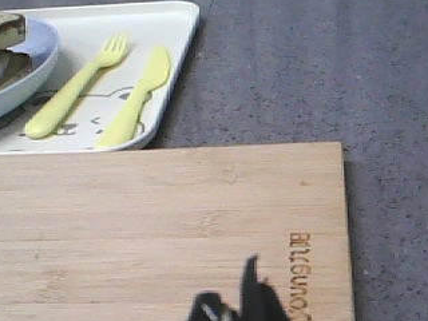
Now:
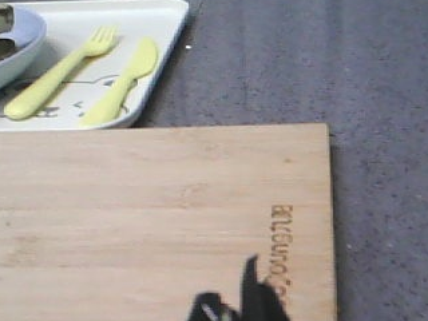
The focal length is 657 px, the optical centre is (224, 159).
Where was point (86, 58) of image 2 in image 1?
[100, 69]
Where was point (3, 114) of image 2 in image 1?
[23, 132]
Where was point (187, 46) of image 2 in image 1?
[199, 53]
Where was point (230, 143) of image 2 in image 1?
[247, 166]
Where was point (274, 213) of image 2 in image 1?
[292, 241]
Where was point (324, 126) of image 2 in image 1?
[337, 144]
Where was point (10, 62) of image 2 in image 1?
[26, 80]
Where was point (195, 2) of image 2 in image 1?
[205, 3]
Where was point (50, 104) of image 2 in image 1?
[68, 121]
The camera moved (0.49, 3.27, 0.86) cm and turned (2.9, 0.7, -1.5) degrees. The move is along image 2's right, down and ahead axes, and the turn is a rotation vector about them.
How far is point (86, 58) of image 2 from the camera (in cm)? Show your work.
Match in image 1: (100, 69)
Lens distortion: small
Without the rotation = (100, 69) rotated by (-2.9, -0.7, 1.5) degrees = (94, 99)
Shift in y = 99 - 58 = 41 px
Pixels from centre = 99 - 159 = -60 px
Depth = (focal length × move down - pixels from centre × move ahead) / shift = (657 × 3.27 - (-60) × 0.86) / 41 = (2148.39 - (-51.6)) / 41 = 2199.99 / 41 = 53.7 cm
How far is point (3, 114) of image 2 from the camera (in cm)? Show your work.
Match in image 1: (23, 132)
Lens distortion: small
Without the rotation = (23, 132) rotated by (-2.9, -0.7, 1.5) degrees = (15, 160)
Shift in y = 160 - 114 = 46 px
Pixels from centre = 160 - 159 = 1 px
Depth = (focal length × move down - pixels from centre × move ahead) / shift = (657 × 3.27 - 1 × 0.86) / 46 = (2148.39 - 0.86) / 46 = 2147.53 / 46 = 46.7 cm
